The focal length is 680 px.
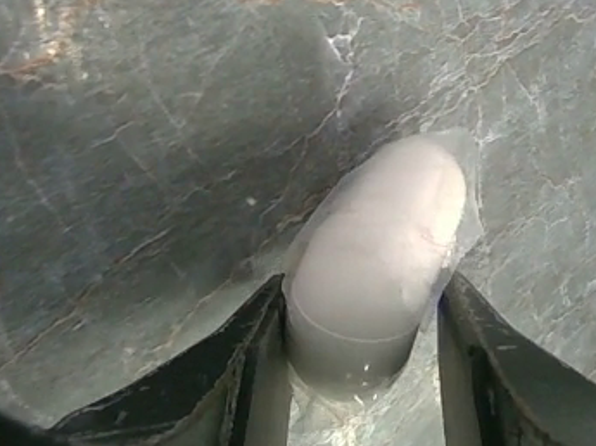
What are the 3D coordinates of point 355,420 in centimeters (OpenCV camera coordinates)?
(1.7, 5.7, 19.5)

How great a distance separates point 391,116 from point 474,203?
0.046 m

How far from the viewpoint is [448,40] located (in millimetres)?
165

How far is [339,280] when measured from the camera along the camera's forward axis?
128 millimetres

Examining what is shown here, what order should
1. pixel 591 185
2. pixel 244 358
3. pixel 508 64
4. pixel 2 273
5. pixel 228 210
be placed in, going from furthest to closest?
1. pixel 591 185
2. pixel 508 64
3. pixel 228 210
4. pixel 2 273
5. pixel 244 358

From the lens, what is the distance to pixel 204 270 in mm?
147

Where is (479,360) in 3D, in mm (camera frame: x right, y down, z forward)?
(26, 20, 96)

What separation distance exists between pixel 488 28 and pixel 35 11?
0.364 feet

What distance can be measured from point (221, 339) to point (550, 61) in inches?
5.42

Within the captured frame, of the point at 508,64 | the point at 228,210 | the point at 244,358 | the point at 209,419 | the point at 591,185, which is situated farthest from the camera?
the point at 591,185

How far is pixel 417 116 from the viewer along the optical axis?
16.8 cm

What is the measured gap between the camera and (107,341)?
5.47 inches

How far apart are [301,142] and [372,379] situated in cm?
5.4

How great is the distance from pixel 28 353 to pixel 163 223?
3.3 cm

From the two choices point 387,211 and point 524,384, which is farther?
point 387,211

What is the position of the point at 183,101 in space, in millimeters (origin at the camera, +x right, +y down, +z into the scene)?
(-21, -23, 130)

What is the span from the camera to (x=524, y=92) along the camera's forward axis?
0.624 feet

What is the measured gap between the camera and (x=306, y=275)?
0.129 metres

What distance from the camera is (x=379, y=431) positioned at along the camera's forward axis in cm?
20.4

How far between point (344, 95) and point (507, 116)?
6.2 centimetres

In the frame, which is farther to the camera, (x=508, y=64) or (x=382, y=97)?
(x=508, y=64)

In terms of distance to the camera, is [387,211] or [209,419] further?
[387,211]

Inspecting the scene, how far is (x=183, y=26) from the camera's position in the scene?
0.410ft
